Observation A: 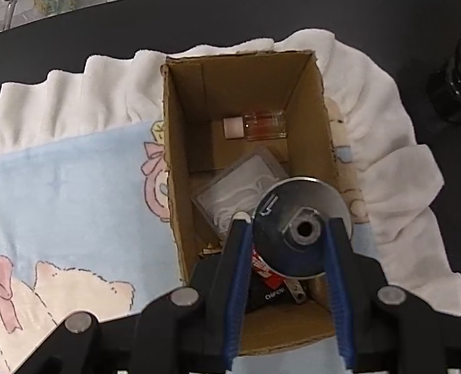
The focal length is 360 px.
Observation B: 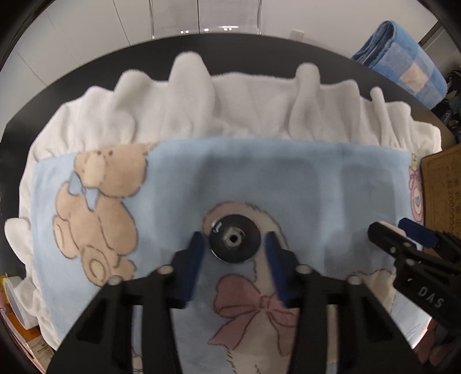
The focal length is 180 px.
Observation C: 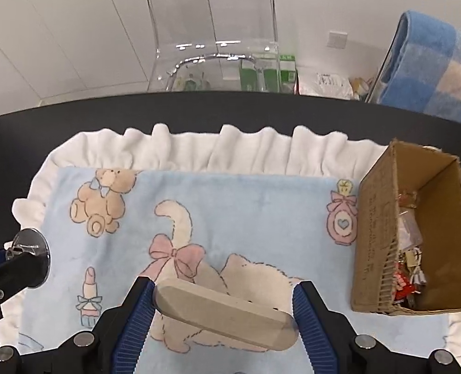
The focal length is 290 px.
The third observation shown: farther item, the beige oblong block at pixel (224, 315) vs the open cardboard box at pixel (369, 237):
the open cardboard box
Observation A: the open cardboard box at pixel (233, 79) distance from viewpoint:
10.5 in
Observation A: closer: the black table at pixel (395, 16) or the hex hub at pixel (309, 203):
the hex hub
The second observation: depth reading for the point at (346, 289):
2.4 in
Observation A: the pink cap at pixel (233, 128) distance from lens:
13.2 in
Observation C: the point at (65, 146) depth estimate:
21.0 in
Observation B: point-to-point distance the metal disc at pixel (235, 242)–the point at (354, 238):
4.4 in
